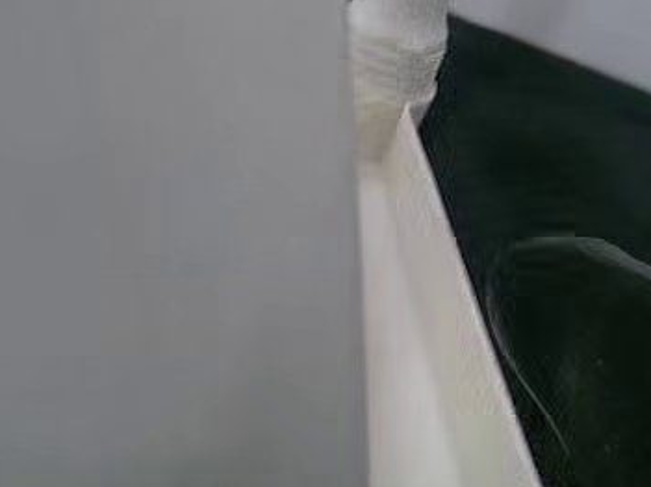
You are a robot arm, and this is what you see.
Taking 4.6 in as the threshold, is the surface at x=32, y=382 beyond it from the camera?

no

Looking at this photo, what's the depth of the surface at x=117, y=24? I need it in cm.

The surface at x=117, y=24 sits about 5 cm away.

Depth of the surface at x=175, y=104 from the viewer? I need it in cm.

6 cm or so.

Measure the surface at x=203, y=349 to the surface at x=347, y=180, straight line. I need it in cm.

Somewhere around 2 cm.

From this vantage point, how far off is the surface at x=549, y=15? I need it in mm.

That's 499 mm.

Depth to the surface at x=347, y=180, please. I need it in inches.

3 in or so.

